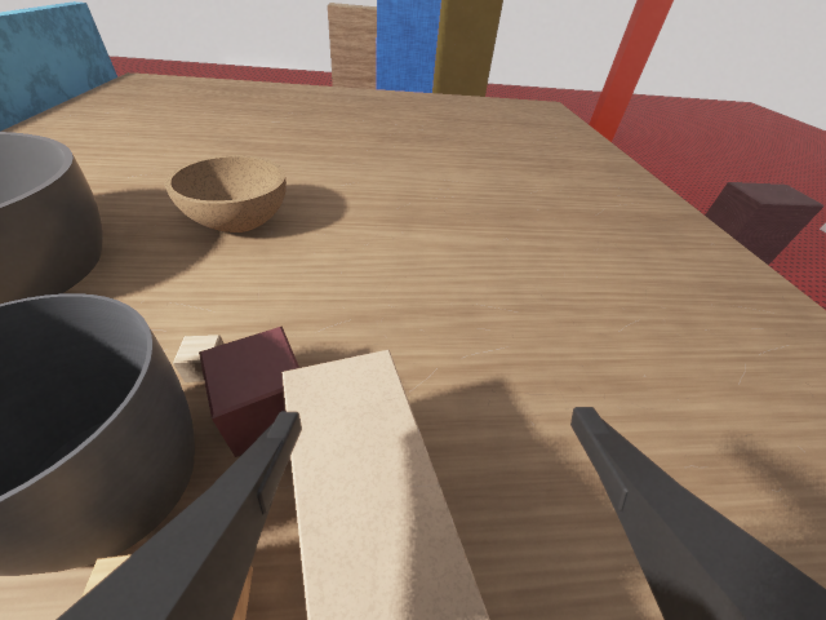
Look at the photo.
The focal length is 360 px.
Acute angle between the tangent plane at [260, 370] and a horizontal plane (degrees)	0
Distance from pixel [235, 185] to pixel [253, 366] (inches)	10.1
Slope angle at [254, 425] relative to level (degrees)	90
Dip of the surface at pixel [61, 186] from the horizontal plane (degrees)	89
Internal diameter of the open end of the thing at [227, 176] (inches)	3.5
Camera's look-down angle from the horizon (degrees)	44
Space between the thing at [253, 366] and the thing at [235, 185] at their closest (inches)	5.7
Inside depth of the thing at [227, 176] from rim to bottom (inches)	1.7
